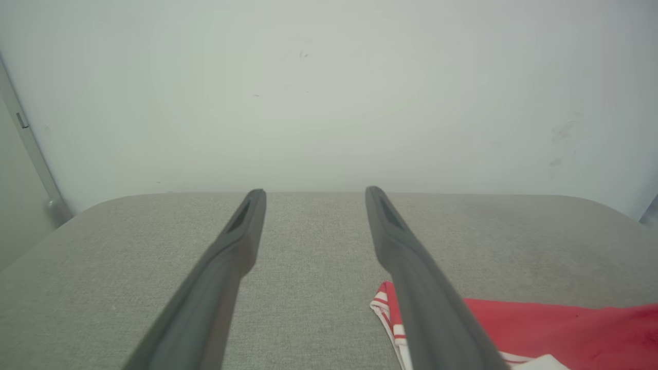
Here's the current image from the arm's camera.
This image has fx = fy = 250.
Could you estimate how far the point at (420, 82) is from the camera (mm)?
=> About 604 mm.
Depth reading at the point at (377, 84) (mm)?
=> About 598 mm.
Pick the farther one: the point at (421, 95) or the point at (189, 194).
=> The point at (421, 95).
I'd like the distance from the camera to the point at (395, 58). Report lengths in mm.
=> About 578 mm.
How far is the point at (193, 77) from me, looking through this camera (mm)?
=> About 568 mm.
distance the point at (145, 87) and the point at (421, 95)
Report lengths in mm.
=> About 651 mm.
